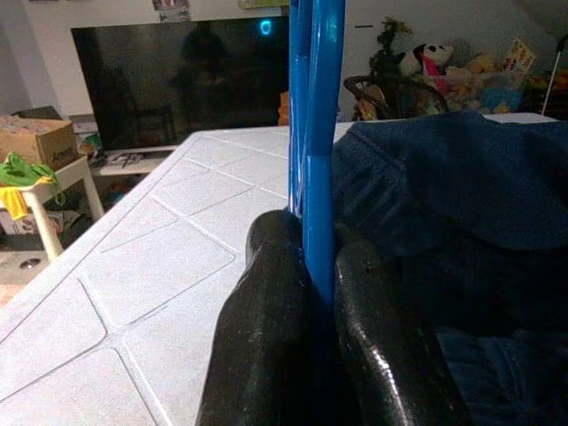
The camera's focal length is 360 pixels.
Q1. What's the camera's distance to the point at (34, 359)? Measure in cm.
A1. Its depth is about 22.4 cm.

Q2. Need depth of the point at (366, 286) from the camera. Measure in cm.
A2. Estimated at 6.4 cm.

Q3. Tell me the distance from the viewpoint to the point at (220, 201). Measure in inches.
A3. 17.7 in, roughly.

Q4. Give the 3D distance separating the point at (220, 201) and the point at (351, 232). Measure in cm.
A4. Around 38.3 cm.

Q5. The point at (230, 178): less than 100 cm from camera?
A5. yes

